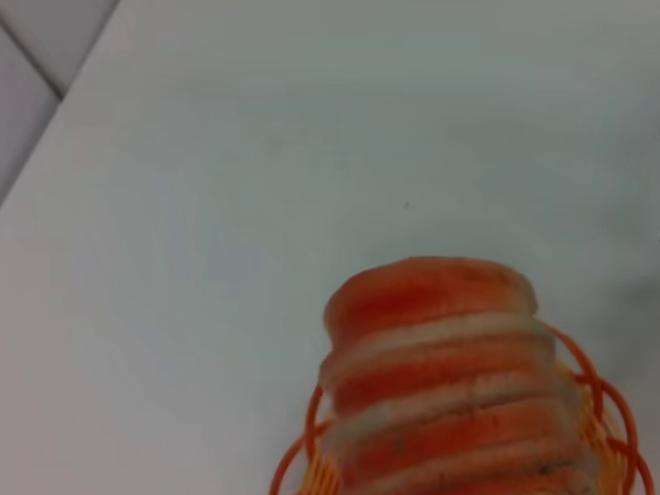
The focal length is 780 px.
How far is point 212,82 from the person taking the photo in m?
0.45

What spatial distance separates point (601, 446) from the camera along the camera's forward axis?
0.27m

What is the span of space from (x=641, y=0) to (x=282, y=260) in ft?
0.73

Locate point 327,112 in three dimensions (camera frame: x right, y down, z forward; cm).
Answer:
(-0.1, -7.2, 41.6)

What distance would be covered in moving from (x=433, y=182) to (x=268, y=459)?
15.1 centimetres

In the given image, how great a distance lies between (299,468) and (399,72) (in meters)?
0.21

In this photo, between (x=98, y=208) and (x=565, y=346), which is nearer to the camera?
(x=565, y=346)

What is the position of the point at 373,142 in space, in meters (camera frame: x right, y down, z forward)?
(0.022, -0.053, 0.399)

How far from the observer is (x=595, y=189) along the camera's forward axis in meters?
0.36

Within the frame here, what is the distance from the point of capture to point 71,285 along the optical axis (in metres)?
0.40

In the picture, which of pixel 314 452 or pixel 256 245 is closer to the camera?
pixel 314 452

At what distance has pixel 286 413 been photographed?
1.114 ft

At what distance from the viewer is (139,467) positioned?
1.130 feet

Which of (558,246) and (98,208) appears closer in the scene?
(558,246)

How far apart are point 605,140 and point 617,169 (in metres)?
0.02

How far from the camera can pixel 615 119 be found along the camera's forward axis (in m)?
0.37

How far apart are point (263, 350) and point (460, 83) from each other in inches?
6.69

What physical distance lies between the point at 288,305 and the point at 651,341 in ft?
0.51

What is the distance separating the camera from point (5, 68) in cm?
41.3

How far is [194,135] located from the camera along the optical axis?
432mm

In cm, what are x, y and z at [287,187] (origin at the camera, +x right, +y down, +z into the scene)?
(-2.2, -3.1, 39.9)
